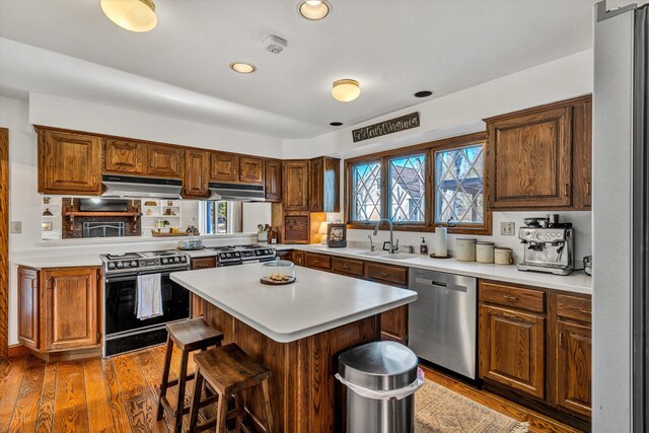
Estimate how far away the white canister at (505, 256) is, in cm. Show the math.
Endpoints: (493, 255), (513, 255)
Physical span: about 17.5 cm
Span in the image = 513 - 493 = 20 px
Focal length: about 310 px
Distance = focal length * physical span / span in the image = 310 * 17.5 / 20 = 271.2 cm
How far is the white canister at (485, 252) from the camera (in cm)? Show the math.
Endpoints: (485, 241), (485, 263)
Physical span: about 20.4 cm
Span in the image = 263 - 241 = 22 px
Distance = focal length * physical span / span in the image = 310 * 20.4 / 22 = 287.5 cm
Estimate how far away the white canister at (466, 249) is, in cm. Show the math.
Endpoints: (465, 237), (465, 261)
Physical span: about 23.0 cm
Span in the image = 261 - 237 = 24 px
Distance = focal length * physical span / span in the image = 310 * 23.0 / 24 = 297.1 cm
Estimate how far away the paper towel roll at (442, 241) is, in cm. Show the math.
Endpoints: (441, 226), (441, 257)
Physical span: about 32.8 cm
Span in the image = 257 - 226 = 31 px
Distance = focal length * physical span / span in the image = 310 * 32.8 / 31 = 328.0 cm
